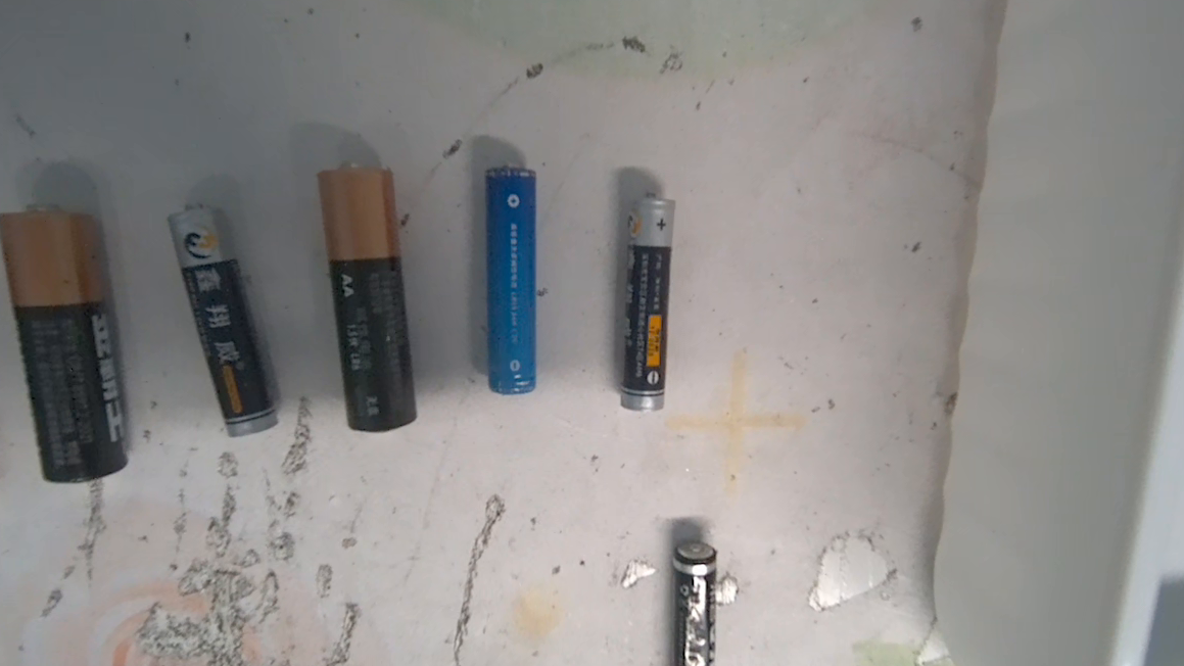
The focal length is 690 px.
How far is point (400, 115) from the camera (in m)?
0.139
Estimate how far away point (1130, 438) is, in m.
0.104
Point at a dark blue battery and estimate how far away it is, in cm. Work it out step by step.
Position in the image: (512, 185)
Edges: (510, 168), (510, 393)
Span in the image = 393 - 168 = 225 px
Actual span: about 4.3 cm
Distance = focal length * actual span / span in the image = 690 * 4.3 / 225 = 13.2 cm
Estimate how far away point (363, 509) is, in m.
0.154
